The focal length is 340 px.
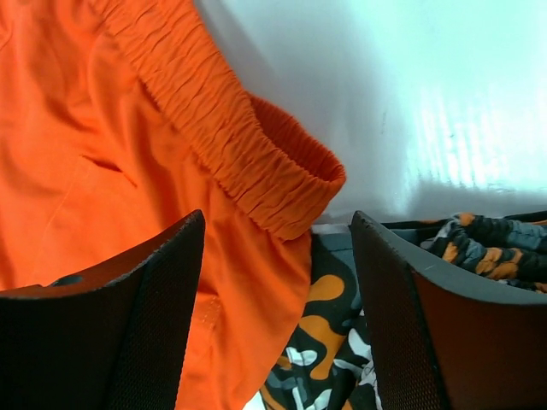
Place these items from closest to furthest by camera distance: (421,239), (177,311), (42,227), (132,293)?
(132,293)
(177,311)
(421,239)
(42,227)

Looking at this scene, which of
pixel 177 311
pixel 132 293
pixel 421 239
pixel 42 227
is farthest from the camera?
pixel 42 227

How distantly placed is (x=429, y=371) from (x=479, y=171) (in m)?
0.125

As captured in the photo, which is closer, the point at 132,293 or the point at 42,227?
the point at 132,293

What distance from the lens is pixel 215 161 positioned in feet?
0.550

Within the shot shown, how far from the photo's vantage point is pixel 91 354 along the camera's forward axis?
6.4cm

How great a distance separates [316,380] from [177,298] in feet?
0.430

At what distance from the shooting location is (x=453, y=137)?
16.8cm

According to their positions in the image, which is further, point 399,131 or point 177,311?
point 399,131

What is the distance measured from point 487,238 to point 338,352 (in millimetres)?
104

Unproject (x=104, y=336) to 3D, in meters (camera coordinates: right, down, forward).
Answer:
(-0.036, 0.027, 0.067)

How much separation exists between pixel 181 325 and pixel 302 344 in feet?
0.344

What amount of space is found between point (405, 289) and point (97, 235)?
0.659 ft

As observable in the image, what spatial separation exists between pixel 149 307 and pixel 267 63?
0.146 metres

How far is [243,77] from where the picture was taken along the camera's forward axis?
0.188m

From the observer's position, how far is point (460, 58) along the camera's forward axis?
0.161 metres

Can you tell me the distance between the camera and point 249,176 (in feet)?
0.540

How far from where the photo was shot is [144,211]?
19.3cm

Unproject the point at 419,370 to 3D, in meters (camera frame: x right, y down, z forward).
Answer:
(0.034, 0.041, 0.082)

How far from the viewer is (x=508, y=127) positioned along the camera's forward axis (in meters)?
0.160

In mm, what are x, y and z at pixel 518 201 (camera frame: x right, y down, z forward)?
(117, -3, 163)

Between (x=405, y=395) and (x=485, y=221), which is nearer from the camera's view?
(x=405, y=395)

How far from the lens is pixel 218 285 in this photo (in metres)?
0.193
